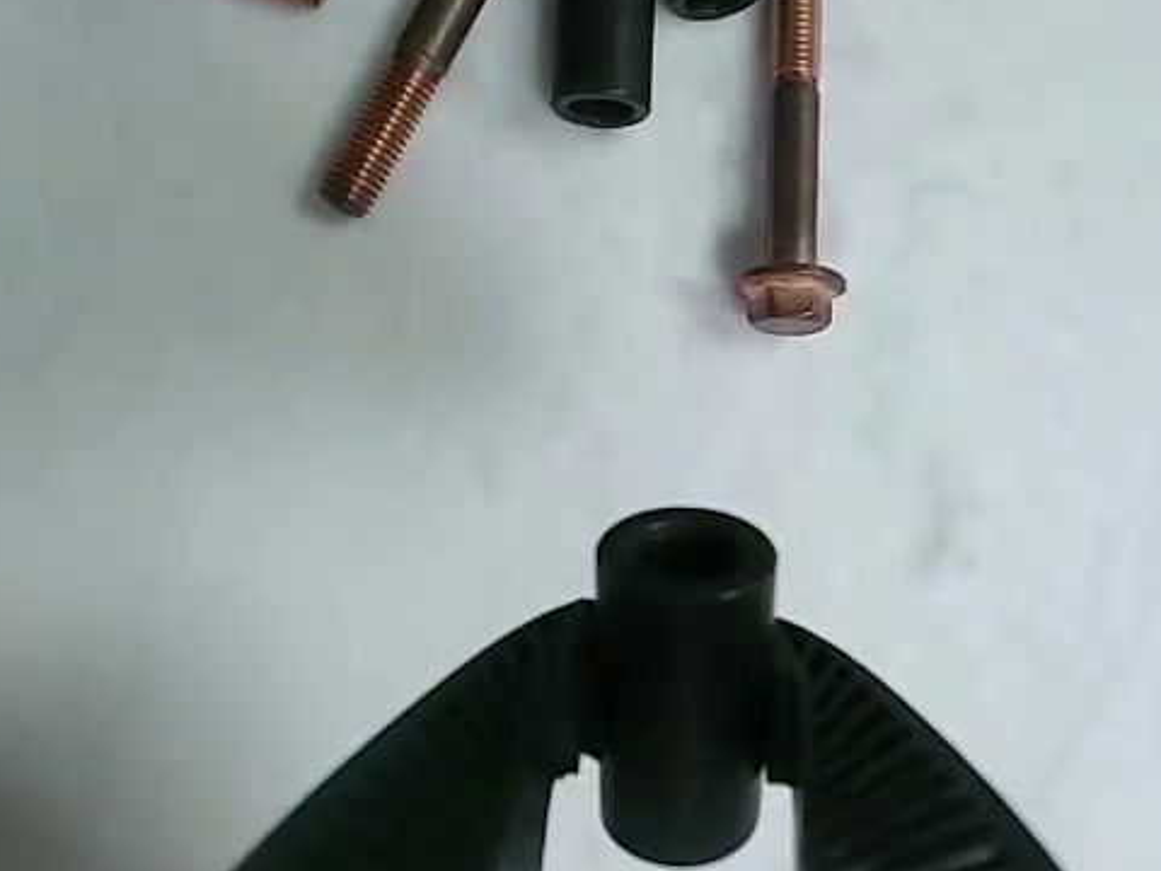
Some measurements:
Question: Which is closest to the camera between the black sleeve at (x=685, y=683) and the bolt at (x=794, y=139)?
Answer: The black sleeve is closer to the camera.

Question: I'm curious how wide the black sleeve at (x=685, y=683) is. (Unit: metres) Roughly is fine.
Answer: It measures about 0.02 m.

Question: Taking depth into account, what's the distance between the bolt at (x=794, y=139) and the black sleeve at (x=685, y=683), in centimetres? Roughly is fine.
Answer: roughly 12 cm

